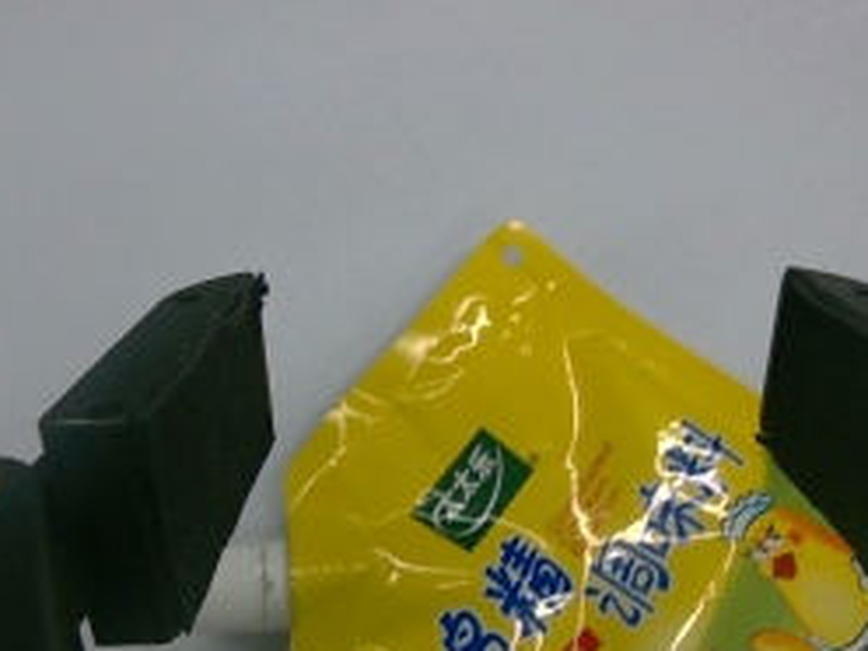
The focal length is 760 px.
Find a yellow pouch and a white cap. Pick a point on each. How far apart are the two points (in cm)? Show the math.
Yellow pouch: at (589, 607), depth ≈ 19.0 cm
White cap: at (243, 610), depth ≈ 17.9 cm
Offset in the image plane ≈ 8.3 cm
Depth offset = 19.0 - 17.9 = 1.1 cm
Straight-line distance = √(offset in the image plane² + depth offset²) = √(8.3² + 1.1²) = 8.4 cm
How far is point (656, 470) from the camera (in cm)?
20.9
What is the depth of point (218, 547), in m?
0.088
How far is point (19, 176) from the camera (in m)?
0.246
